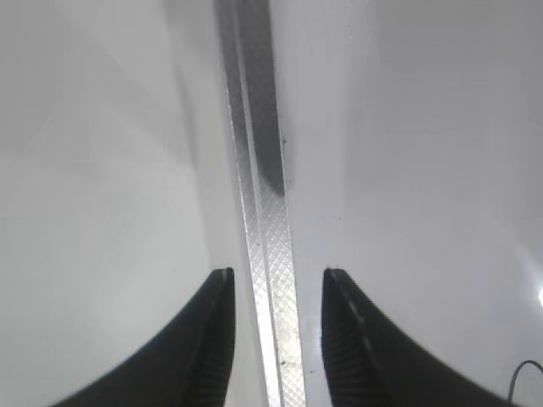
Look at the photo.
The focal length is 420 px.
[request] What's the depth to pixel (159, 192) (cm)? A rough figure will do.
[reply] Looking through the camera, pixel (159, 192) is about 14 centimeters away.
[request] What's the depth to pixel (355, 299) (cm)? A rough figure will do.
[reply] Looking through the camera, pixel (355, 299) is about 10 centimeters away.
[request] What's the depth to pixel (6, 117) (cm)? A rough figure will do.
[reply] Looking through the camera, pixel (6, 117) is about 13 centimeters away.
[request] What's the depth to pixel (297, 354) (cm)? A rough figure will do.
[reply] Looking through the camera, pixel (297, 354) is about 17 centimeters away.
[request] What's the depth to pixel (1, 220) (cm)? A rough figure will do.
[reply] Looking through the camera, pixel (1, 220) is about 14 centimeters away.
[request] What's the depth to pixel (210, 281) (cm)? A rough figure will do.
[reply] Looking through the camera, pixel (210, 281) is about 11 centimeters away.
